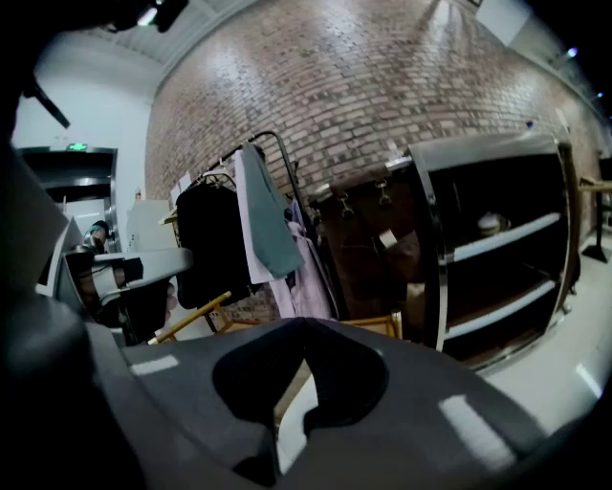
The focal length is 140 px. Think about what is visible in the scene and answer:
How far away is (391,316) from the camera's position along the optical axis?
30.0 centimetres

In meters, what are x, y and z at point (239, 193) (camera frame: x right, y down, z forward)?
(-0.235, -0.175, 0.459)

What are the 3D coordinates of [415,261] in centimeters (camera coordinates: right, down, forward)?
(27.6, 4.4, 31.9)

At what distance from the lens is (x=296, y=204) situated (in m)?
0.622

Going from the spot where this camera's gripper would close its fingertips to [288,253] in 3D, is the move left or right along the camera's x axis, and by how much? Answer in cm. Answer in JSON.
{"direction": "left", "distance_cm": 5.1}

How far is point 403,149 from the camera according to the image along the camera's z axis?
0.627 m

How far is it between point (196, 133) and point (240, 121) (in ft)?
2.045

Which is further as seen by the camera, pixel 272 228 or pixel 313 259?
pixel 313 259

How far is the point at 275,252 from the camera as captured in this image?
42.4 cm

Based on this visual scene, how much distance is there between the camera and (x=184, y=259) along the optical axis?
0.127 meters

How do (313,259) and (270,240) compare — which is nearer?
(270,240)

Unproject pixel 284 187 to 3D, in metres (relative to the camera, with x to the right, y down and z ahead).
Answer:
(-0.145, -0.362, 0.870)

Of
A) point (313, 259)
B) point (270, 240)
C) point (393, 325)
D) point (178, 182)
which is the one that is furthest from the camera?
point (178, 182)

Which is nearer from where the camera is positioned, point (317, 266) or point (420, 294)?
point (420, 294)

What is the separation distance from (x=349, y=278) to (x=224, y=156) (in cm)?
90.9

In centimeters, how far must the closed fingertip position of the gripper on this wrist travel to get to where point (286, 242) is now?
33.5

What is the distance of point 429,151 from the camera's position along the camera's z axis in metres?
0.253

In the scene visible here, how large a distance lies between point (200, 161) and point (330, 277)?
1.487 meters

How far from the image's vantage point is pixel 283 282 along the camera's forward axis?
60.5 cm

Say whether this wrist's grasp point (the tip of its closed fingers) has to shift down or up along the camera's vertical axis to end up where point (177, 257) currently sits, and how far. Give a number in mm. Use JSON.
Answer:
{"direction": "up", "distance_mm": 39}

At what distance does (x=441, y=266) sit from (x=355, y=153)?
2.322ft

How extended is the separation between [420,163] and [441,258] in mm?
244

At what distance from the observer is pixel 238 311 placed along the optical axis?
124.5cm

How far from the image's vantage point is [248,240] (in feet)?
1.506

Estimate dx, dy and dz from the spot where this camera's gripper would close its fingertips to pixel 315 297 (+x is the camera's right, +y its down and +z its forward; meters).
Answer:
(0.034, 0.138, 0.399)

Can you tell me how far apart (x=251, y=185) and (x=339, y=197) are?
0.279 meters

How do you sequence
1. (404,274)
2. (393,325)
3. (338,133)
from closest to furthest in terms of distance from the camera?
(393,325), (404,274), (338,133)
